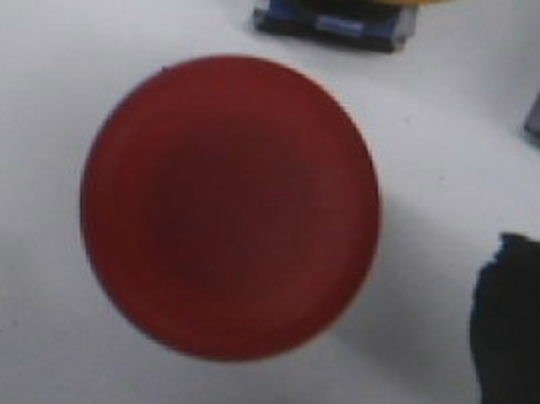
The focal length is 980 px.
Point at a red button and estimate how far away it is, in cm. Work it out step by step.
Position in the image: (231, 195)
Edges: (231, 57), (231, 359)
Size in the image = 359 - 57 = 302 px
Real size: about 3.8 cm
Depth = focal length * real size / size in the image = 980 * 3.8 / 302 = 12.3 cm
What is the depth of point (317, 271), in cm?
12.3
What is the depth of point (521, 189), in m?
0.197
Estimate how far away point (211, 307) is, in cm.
12.2
